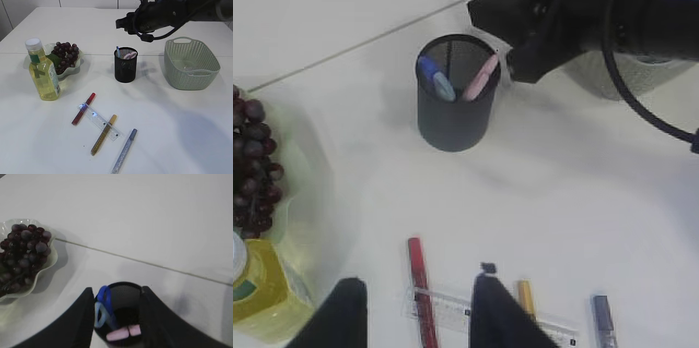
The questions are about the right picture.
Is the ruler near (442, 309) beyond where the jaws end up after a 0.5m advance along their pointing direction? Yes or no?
no
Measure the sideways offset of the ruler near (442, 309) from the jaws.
right: 0.027m
